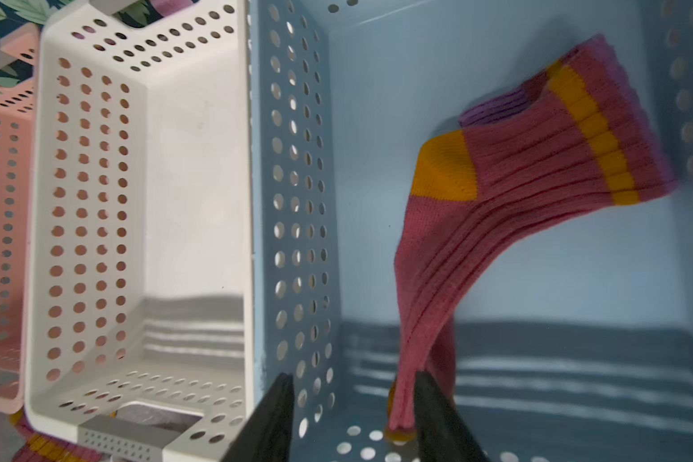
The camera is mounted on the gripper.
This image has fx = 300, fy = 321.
Give me the fingertip distance to the mustard-toed maroon sock @ (552, 153). Give it in cm.
~15.1 centimeters
